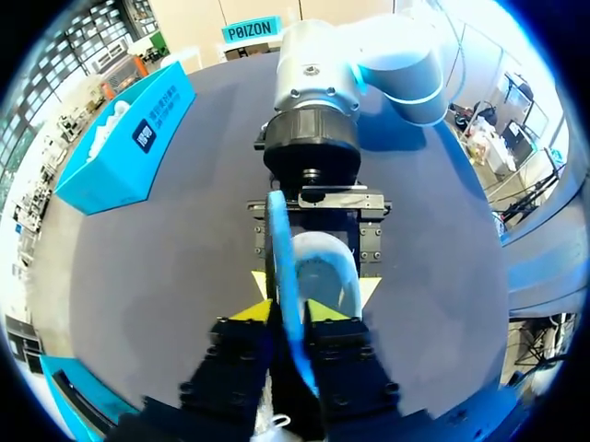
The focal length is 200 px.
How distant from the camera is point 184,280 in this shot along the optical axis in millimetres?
225

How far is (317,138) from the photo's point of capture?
107mm

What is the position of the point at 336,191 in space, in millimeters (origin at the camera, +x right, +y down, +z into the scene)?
(37, -29, 160)

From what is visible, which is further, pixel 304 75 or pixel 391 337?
pixel 391 337

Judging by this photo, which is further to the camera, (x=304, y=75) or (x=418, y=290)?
(x=418, y=290)

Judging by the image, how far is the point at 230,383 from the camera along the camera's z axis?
0.160ft

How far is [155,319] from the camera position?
0.668 ft

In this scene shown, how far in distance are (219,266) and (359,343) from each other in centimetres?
19.8

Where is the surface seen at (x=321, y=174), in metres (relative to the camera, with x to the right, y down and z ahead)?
(0.021, -0.036, 0.134)

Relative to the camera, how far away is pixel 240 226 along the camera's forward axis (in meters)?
0.248

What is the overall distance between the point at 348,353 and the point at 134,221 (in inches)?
15.07

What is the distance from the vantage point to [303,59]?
0.148m

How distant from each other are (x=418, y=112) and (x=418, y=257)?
0.196 metres

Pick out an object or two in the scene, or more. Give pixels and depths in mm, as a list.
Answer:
- blue insole (280, 258): 97 mm

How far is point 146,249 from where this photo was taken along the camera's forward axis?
9.77 inches

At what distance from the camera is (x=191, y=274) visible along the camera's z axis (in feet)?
0.745

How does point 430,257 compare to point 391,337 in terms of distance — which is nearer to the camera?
point 391,337

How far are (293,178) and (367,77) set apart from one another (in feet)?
0.593
